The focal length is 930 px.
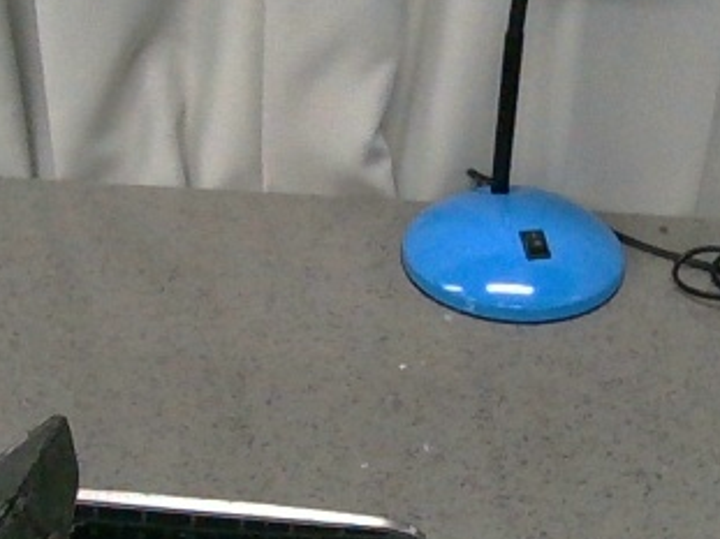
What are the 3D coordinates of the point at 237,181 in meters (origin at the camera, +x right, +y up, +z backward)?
(-0.090, 0.065, -0.680)

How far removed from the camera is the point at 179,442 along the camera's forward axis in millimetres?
458

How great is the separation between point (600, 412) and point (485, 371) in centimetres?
6.5

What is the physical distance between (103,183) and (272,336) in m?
0.23

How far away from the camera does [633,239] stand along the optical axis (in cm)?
61.7

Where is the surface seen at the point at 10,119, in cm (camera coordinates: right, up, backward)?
(-25.5, 11.0, -66.9)

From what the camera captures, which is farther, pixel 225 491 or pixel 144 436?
pixel 144 436

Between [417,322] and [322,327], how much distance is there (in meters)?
0.06

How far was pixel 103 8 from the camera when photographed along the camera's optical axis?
2.001 ft

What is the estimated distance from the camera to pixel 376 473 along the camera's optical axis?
0.44 meters

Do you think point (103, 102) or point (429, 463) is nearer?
point (429, 463)

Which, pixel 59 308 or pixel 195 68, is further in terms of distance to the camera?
pixel 195 68

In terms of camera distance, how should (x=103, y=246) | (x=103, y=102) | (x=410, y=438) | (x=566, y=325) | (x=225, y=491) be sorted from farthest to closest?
(x=103, y=102)
(x=103, y=246)
(x=566, y=325)
(x=410, y=438)
(x=225, y=491)

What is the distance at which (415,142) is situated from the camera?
65.0 centimetres

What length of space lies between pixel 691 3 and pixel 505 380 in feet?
0.89

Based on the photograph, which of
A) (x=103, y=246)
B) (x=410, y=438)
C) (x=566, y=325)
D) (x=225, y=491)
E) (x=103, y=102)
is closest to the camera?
(x=225, y=491)

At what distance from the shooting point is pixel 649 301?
21.88 inches

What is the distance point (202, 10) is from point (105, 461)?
331 mm

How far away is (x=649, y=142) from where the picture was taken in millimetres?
621

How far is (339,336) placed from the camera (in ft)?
1.74

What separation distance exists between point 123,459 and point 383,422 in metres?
0.13

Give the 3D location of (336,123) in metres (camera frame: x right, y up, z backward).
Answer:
(-0.016, 0.100, -0.632)

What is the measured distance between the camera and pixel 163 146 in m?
0.68
